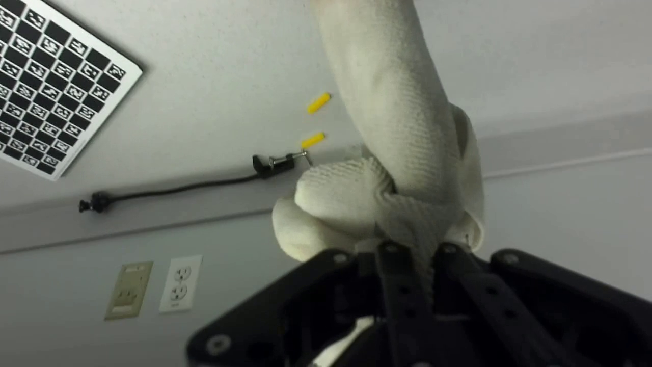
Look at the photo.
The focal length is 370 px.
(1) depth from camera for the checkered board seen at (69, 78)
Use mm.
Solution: approx. 637 millimetres
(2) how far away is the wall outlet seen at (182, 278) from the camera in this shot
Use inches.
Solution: approx. 29.9 inches
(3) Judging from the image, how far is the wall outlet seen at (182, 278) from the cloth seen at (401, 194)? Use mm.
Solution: approx. 719 millimetres
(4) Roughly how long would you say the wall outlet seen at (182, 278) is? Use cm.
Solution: approx. 11.2 centimetres
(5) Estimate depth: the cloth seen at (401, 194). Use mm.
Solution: approx. 145 millimetres
